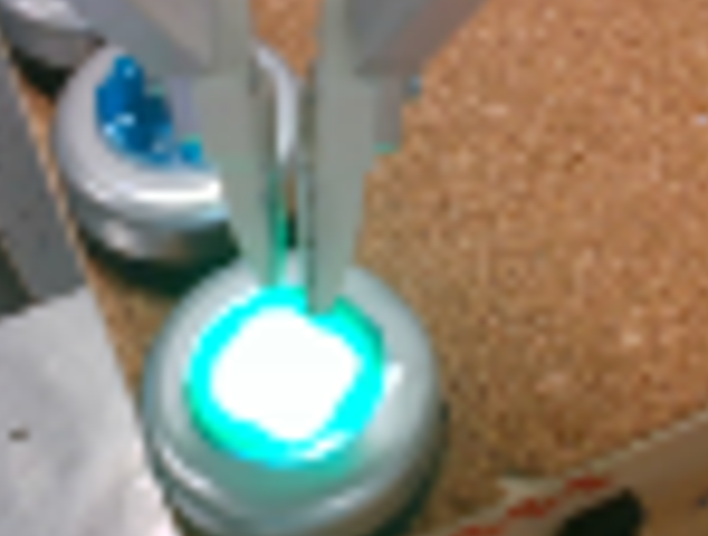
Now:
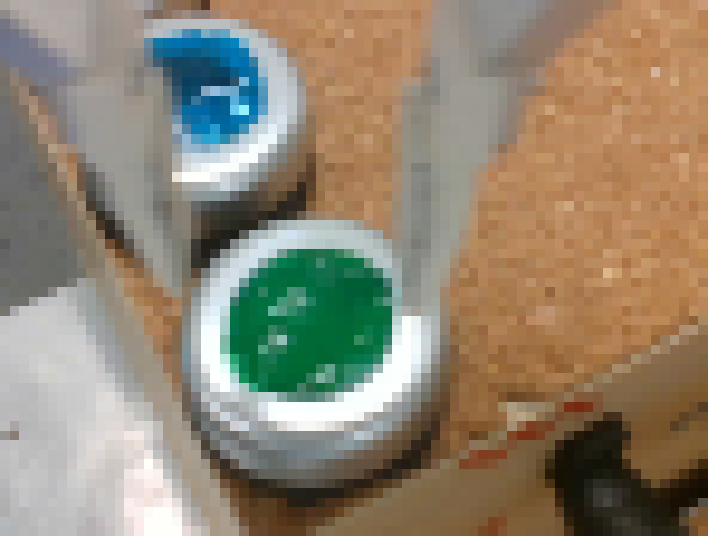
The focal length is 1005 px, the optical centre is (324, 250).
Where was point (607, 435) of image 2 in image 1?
[620, 513]
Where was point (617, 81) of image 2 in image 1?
[657, 125]
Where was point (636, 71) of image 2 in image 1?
[679, 116]
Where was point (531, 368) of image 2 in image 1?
[536, 438]
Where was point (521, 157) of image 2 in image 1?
[545, 202]
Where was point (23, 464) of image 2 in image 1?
[27, 467]
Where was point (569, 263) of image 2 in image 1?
[587, 323]
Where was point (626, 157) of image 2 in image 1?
[661, 210]
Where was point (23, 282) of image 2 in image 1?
[57, 275]
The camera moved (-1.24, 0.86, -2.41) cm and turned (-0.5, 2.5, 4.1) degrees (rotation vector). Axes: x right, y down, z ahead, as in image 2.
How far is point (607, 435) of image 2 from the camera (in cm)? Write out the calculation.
Same point in image 1: (620, 513)
Lens distortion: small
Without the rotation = (620, 513) rotated by (0.5, -2.5, -4.1) degrees = (590, 481)
Parallax in y = 481 - 435 = 46 px
Pixels from centre = 481 - 250 = 231 px
Depth = (focal length * move down - pixels from centre * move ahead) / parallax = (1005 * 0.86 - 231 * (-2.41)) / 46 = (864.3 - (-556.71)) / 46 = 1421.01 / 46 = 30.9 cm
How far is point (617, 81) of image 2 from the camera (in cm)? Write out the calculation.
Same point in image 1: (657, 125)
Lens distortion: small
Without the rotation = (657, 125) rotated by (0.5, -2.5, -4.1) degrees = (599, 96)
Parallax in x = 599 - 617 = -18 px
Pixels from centre = 599 - 324 = 275 px
Depth = (focal length * move right - pixels from centre * move ahead) / parallax = (1005 * (-1.24) - 275 * (-2.41)) / (-18) = (-1246.2 - (-662.75)) / (-18) = -583.45 / (-18) = 32.4 cm
